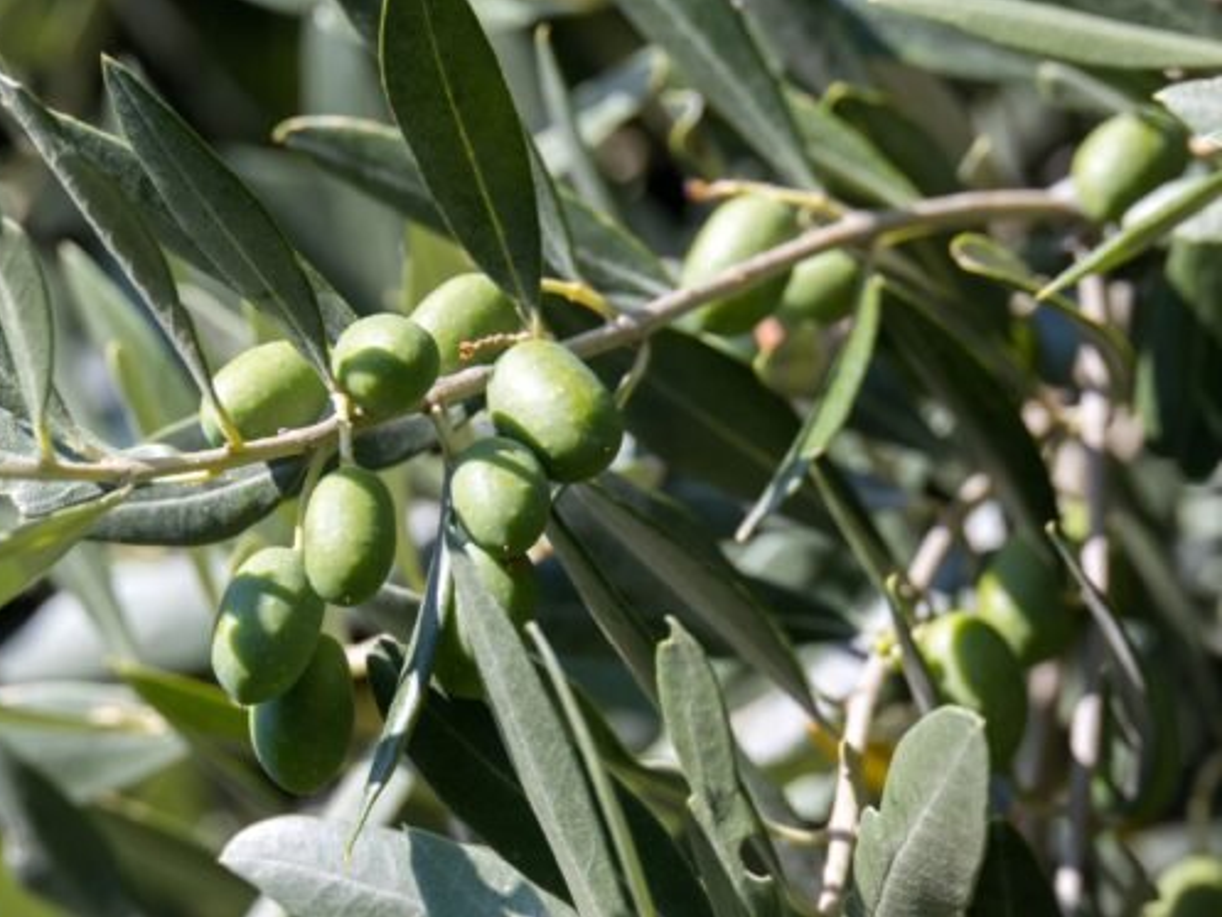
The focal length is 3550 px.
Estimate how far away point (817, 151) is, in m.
0.513
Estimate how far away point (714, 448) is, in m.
0.496
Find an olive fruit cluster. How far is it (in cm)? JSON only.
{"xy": [362, 507], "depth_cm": 40.0}
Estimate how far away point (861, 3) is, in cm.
55.6
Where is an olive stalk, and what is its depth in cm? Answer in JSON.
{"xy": [581, 347], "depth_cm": 45.2}
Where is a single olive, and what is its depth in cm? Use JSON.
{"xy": [308, 724], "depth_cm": 41.4}
